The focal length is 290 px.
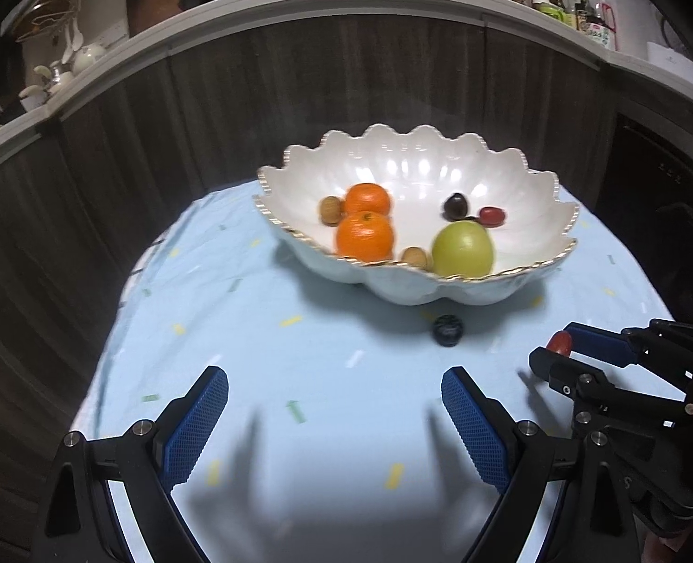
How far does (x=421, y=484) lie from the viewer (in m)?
0.114

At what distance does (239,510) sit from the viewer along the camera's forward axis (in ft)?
0.341

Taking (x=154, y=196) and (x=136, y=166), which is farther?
(x=154, y=196)

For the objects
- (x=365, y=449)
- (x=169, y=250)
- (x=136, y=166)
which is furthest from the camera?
(x=136, y=166)

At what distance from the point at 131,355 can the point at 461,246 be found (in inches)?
10.20

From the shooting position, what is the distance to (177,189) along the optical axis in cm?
52.3

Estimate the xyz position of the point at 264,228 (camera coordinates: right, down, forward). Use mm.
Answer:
(-85, -56, 288)

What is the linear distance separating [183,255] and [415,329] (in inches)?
9.39

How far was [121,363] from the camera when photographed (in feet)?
0.545

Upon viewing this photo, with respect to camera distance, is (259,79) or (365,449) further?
(259,79)

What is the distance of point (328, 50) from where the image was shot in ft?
1.221

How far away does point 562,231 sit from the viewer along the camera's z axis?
0.173 meters

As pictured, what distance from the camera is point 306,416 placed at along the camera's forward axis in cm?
14.6

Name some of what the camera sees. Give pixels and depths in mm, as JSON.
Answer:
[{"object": "white scalloped bowl", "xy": [407, 290], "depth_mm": 149}, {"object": "dark wood panel wall", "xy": [199, 115], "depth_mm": 423}, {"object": "dark blueberry", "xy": [448, 330], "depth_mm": 173}]

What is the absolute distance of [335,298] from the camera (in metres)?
0.211

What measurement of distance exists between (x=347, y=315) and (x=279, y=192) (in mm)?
129

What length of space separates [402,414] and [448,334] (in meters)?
0.059

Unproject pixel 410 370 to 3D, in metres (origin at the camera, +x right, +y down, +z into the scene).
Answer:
(0.039, 0.054, 0.165)
